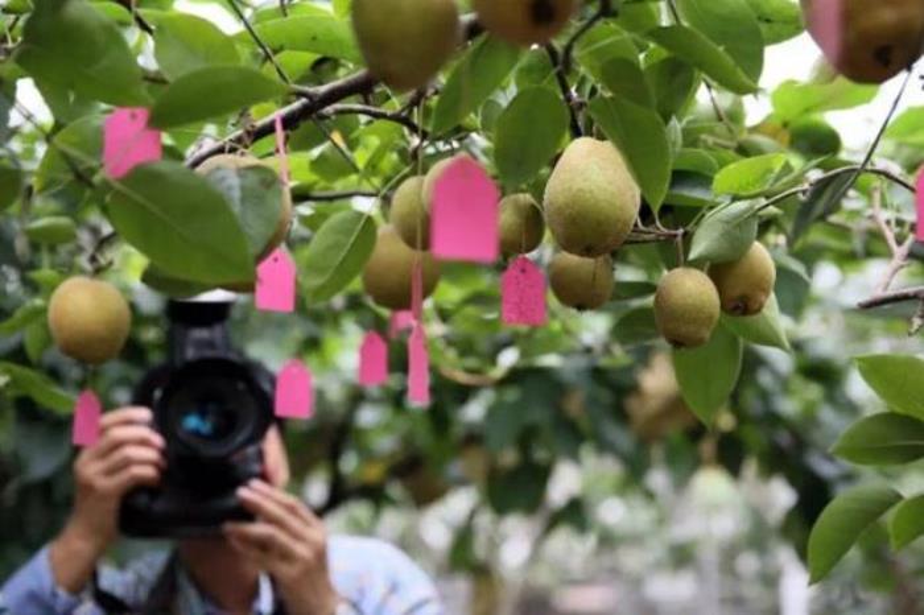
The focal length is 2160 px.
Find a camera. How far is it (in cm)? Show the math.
Location: (201, 425)
Edges: (185, 536), (219, 301)
Size in the image = sqrt((219 - 185)**2 + (536 - 301)**2) = 237 px
Physical size ~ 23.9 cm
Depth = focal length * physical size / size in the image = 2160 * 23.9 / 237 = 217.8 cm
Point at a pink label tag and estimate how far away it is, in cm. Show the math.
Location: (465, 214)
Edges: (463, 157), (466, 260)
Size in the image = sqrt((466 - 463)**2 + (260 - 157)**2) = 103 px
Physical size ~ 5.8 cm
Depth = focal length * physical size / size in the image = 2160 * 5.8 / 103 = 121.6 cm
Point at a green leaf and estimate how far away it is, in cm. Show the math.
Location: (181, 225)
Edges: (120, 181), (252, 277)
Size in the image = sqrt((252 - 120)**2 + (277 - 181)**2) = 163 px
Physical size ~ 9.8 cm
Depth = focal length * physical size / size in the image = 2160 * 9.8 / 163 = 129.9 cm
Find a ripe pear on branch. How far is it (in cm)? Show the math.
Location: (592, 198)
Edges: (590, 258), (593, 139)
Size in the image = sqrt((593 - 590)**2 + (258 - 139)**2) = 119 px
Physical size ~ 7.4 cm
Depth = focal length * physical size / size in the image = 2160 * 7.4 / 119 = 134.3 cm
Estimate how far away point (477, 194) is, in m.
1.21
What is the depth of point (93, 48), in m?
1.34
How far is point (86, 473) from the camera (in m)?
2.26
